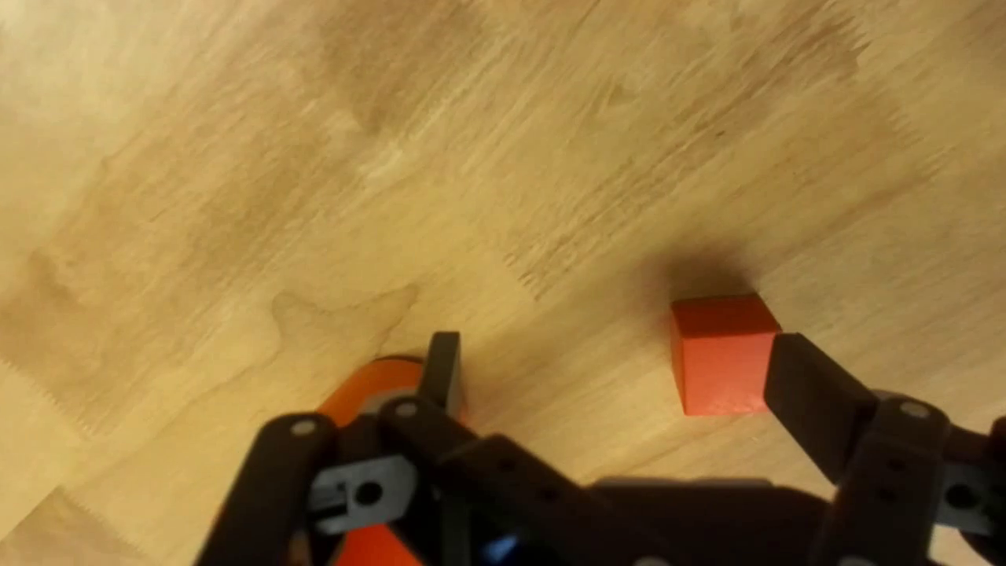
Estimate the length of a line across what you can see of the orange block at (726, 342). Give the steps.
Physical size ≈ 4.2 cm
Edge pixels: (723, 296), (731, 413)
Size in the image = sqrt((731 - 723)^2 + (413 - 296)^2) = 117 px
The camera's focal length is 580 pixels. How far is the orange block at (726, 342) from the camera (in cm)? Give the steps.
Distance from the camera = focal length * physical size / size in the image = 580 * 4.2 / 117 = 20.8 cm
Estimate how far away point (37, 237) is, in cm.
24.4
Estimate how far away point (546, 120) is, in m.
0.20
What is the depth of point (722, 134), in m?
0.19
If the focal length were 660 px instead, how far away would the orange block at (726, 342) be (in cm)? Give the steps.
Distance from the camera = focal length * physical size / size in the image = 660 * 4.2 / 117 = 23.7 cm
